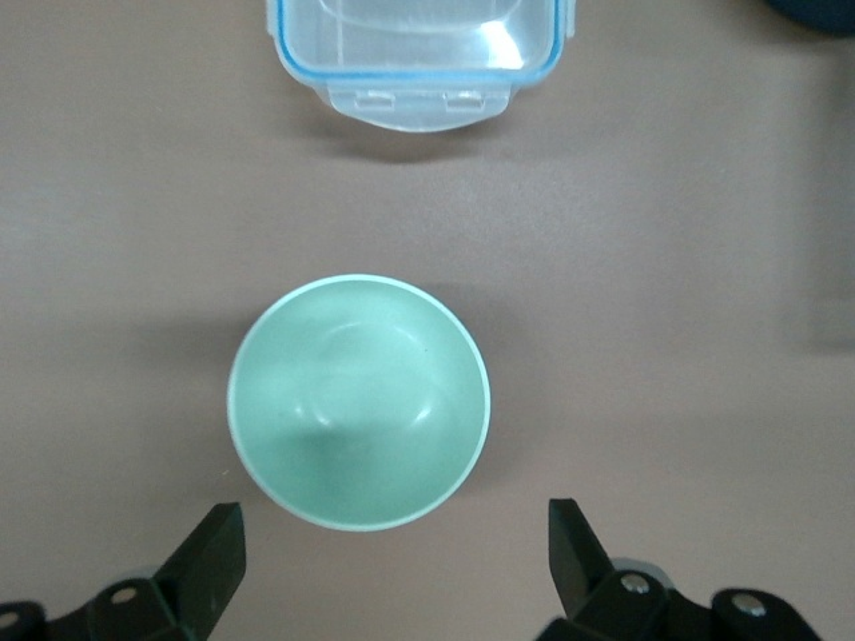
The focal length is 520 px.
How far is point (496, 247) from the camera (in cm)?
30.6
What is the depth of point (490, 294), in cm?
30.8
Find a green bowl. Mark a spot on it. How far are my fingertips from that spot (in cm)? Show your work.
Where the fingertips would meet: pixel (396, 510), depth: about 16.4 cm
Green bowl: pixel (361, 387), depth: about 30.8 cm
Forward = object depth - fingertip depth = 30.8 - 16.4 = 14.4 cm
Right of the fingertips: about -3.1 cm
Down from the fingertips: about -2.1 cm
Total distance = sqrt(forward^2 + right^2 + down^2) = sqrt(14.4^2 + (-3.1)^2 + (-2.1)^2) = 14.9 cm
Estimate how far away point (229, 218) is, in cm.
30.0
